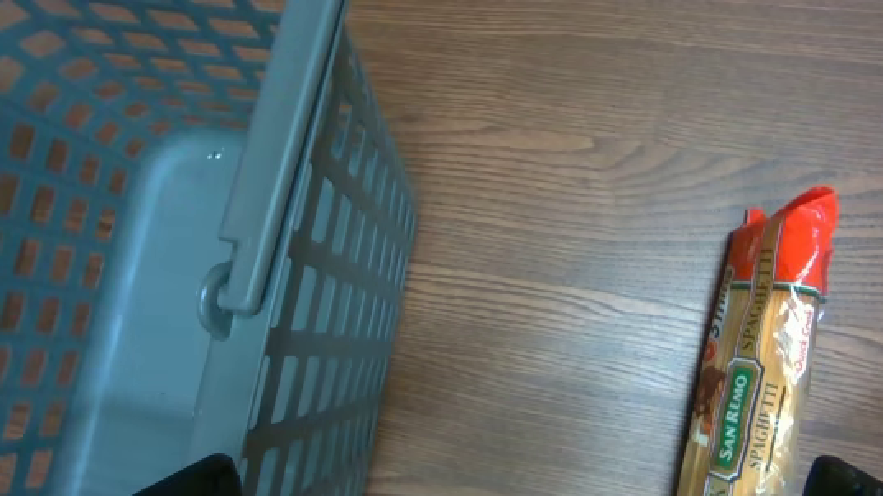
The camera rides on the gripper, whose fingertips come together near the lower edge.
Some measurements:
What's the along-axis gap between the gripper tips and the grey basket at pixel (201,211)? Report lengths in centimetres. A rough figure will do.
around 36 cm

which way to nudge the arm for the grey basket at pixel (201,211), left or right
left

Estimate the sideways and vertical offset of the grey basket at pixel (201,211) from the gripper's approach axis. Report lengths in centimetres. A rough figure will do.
left 26 cm / down 6 cm

